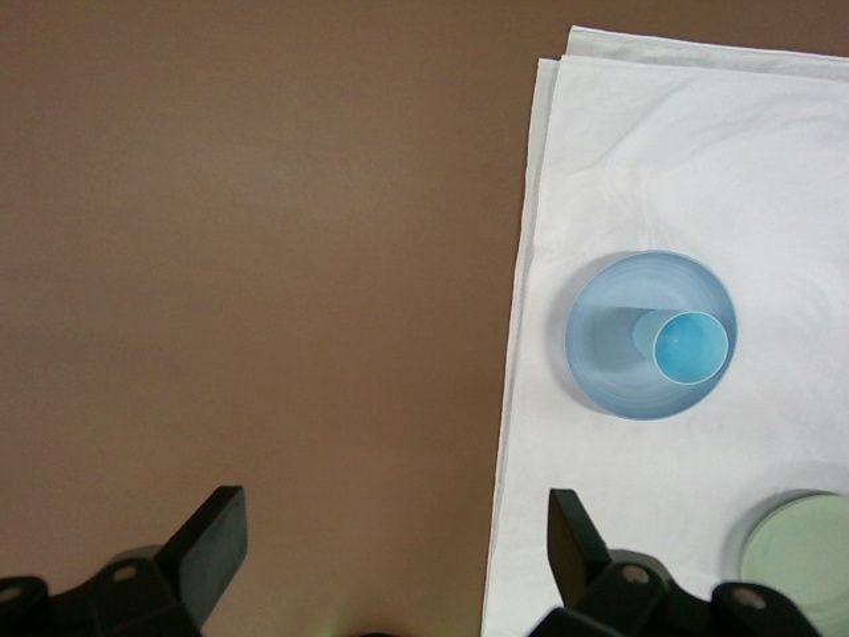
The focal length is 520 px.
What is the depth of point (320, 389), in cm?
63.6
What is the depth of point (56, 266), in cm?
62.1
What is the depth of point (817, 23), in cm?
54.9
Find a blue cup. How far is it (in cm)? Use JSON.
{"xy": [693, 348], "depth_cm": 54.5}
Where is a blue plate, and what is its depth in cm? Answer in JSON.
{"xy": [613, 356], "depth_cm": 60.8}
